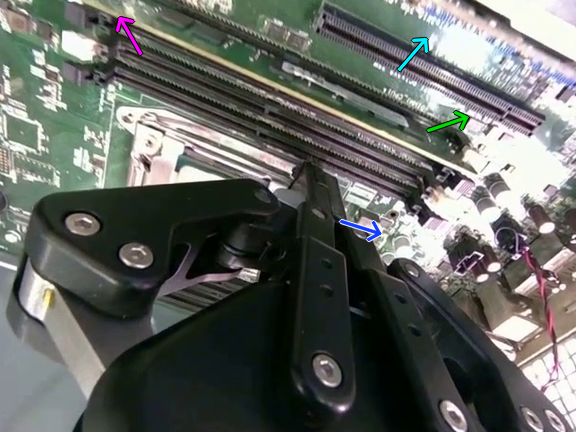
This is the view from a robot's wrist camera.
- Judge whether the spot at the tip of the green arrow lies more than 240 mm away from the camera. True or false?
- false
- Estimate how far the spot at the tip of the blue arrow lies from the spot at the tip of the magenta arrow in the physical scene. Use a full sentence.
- The spot at the tip of the blue arrow lies at a distance from the spot at the tip of the magenta arrow of about 139 mm.
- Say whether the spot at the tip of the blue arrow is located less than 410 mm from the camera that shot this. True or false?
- true
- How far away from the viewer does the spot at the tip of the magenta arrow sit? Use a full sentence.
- Along the camera's viewing axis, the spot at the tip of the magenta arrow is 112 mm out.
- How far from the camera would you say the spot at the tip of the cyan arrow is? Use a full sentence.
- The spot at the tip of the cyan arrow appears at a camera distance of 130 mm.
